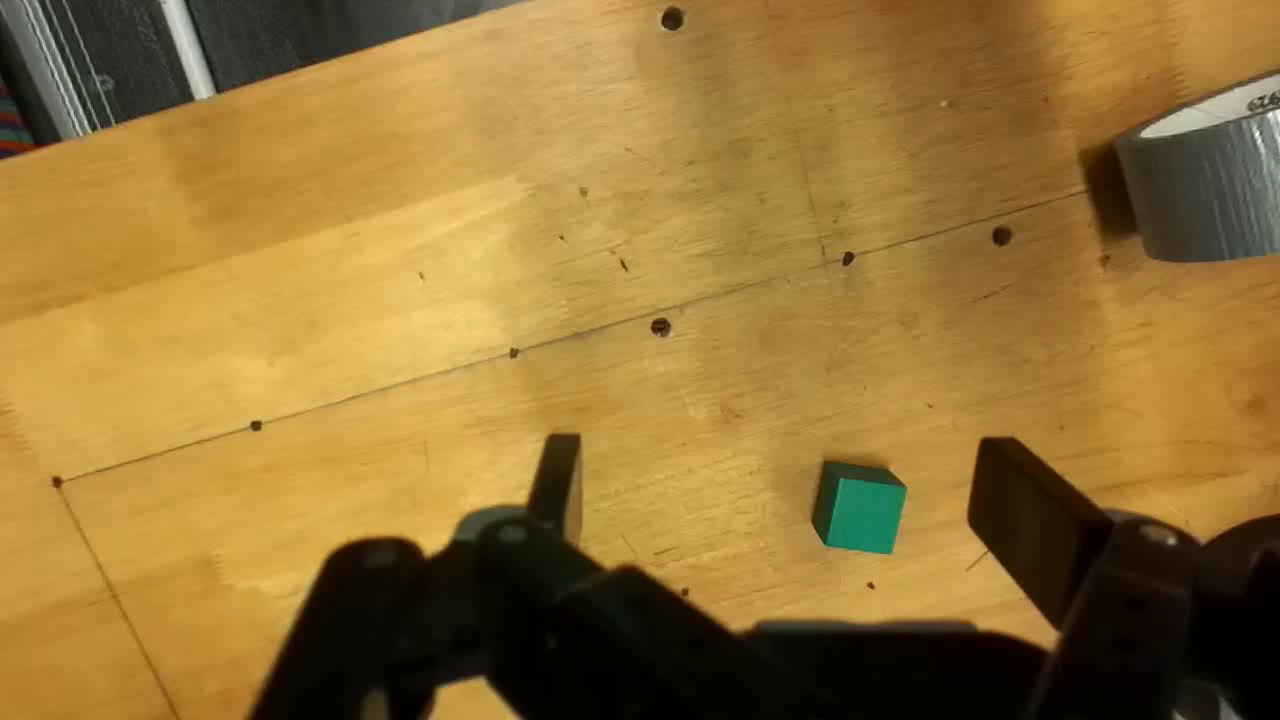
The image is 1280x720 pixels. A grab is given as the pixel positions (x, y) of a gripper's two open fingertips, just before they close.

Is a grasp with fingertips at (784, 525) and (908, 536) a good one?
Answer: Yes

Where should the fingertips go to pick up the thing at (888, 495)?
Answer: [[797, 491], [908, 508]]

